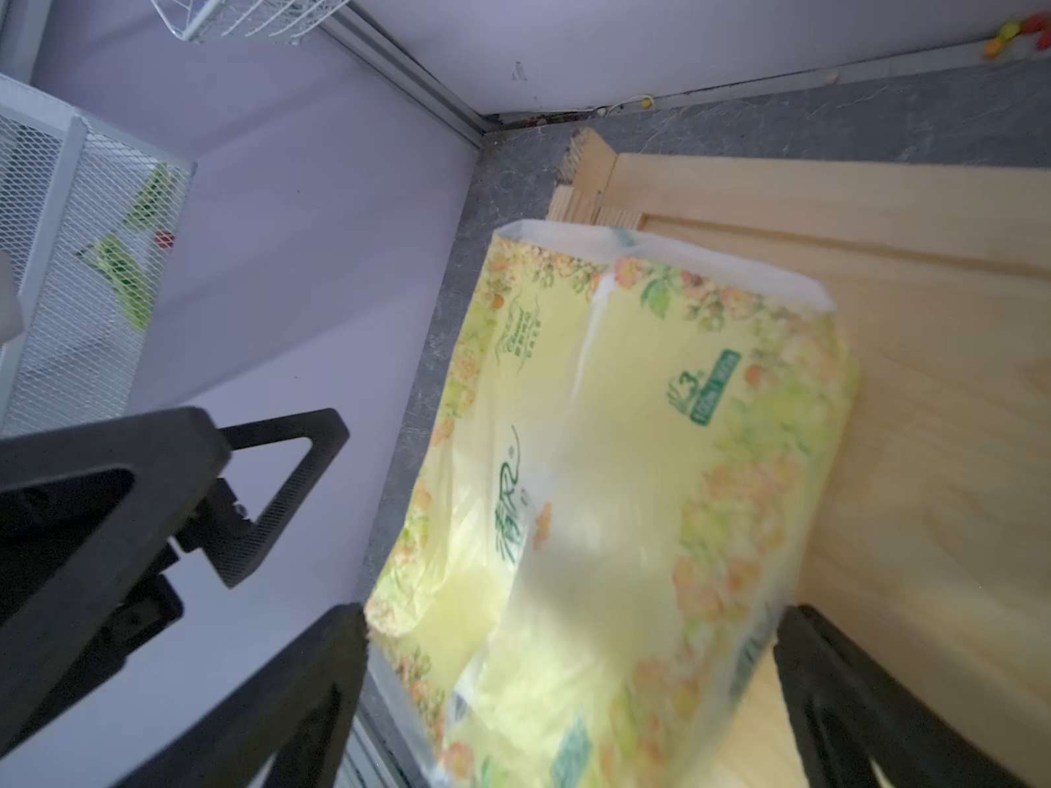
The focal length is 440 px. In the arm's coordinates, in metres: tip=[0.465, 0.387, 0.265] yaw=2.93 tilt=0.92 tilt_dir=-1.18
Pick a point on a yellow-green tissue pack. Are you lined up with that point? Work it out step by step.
Yellow-green tissue pack: at (583, 589)
Going straight down, the gripper lands at: (587, 641)
Error right in the image ≈ 0.003 m
Error up in the image ≈ 0.011 m
Image right, in the arm's axes = (cos(yaw), sin(yaw)) = (cos(2.93), sin(2.93)) = (-0.978, 0.210)
Image up, in the arm's axes = (-sin(yaw), cos(yaw)) = (-0.210, -0.978)
Move = error right * image right + error up * image up = 0.003 * (-0.978, 0.210) + 0.011 * (-0.210, -0.978) = (-0.005, -0.010) m
New position = tip + move = (0.465, 0.387) + (-0.005, -0.010) = (0.460, 0.377) m
Distance to move = sqrt((-0.005)^2 + (-0.010)^2) = 0.011 m
Lined up (within 0.02 m)? 0.011 < 0.02, so yes
